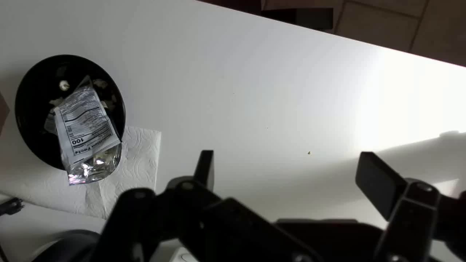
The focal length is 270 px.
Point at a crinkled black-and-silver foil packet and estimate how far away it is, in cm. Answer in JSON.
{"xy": [87, 126], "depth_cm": 41.6}
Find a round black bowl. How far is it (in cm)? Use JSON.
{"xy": [33, 112], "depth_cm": 45.4}
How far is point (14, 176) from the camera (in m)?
0.506
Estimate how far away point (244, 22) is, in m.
0.425
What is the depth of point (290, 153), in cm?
44.6
